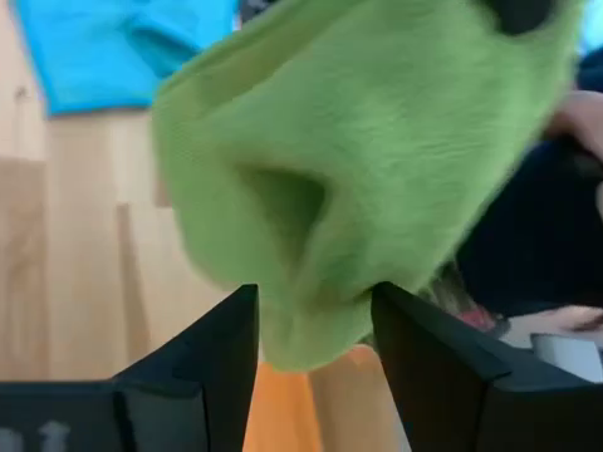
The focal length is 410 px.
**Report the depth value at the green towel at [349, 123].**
90 mm

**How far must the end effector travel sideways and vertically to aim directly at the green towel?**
right 6 mm, up 47 mm

